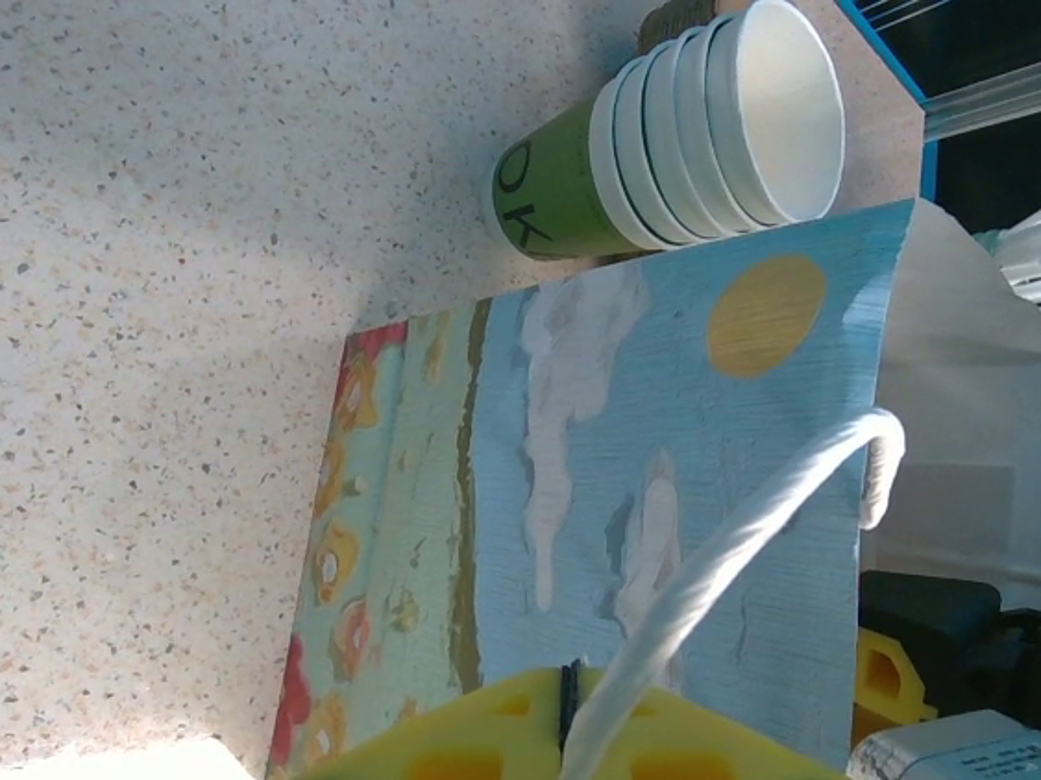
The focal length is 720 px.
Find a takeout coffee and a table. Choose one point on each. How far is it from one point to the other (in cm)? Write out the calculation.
Takeout coffee: pixel (557, 189), depth ≈ 34.5 cm
Table: pixel (154, 278), depth ≈ 28.7 cm
Offset across the image ≈ 17.1 cm
Depth offset = 34.5 - 28.7 = 5.8 cm
Straight-line distance = √(offset across the image² + depth offset²) = √(17.1² + 5.8²) = 18.1 cm
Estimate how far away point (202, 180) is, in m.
0.30
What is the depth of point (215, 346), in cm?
30.3
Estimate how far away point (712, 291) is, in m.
0.15
